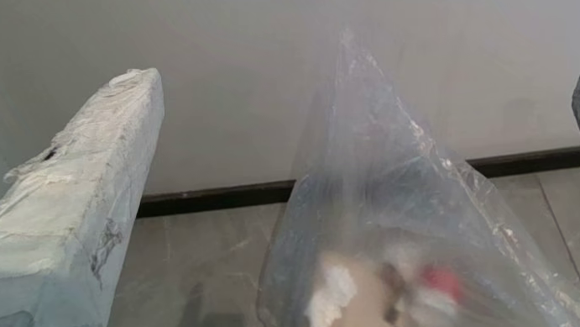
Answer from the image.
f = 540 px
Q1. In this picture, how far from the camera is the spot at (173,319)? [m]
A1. 0.820 m.

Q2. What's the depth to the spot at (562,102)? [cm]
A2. 77.2 cm.

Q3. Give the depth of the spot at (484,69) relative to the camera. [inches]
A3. 27.9 in.

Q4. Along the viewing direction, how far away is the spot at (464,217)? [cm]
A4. 54.6 cm.

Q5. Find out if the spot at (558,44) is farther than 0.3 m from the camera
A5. Yes.

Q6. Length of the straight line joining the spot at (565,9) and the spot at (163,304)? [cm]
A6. 68.9 cm.

